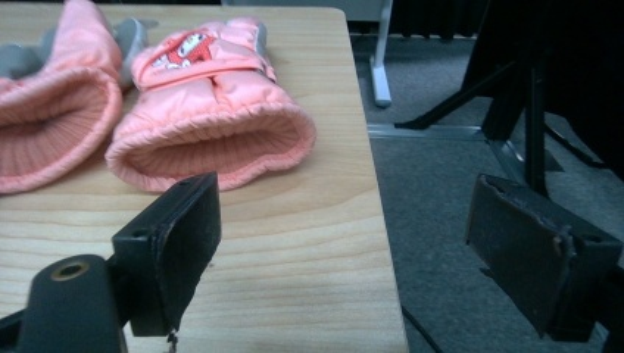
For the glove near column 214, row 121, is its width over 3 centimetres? Yep.
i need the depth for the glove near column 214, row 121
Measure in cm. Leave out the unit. 14.2
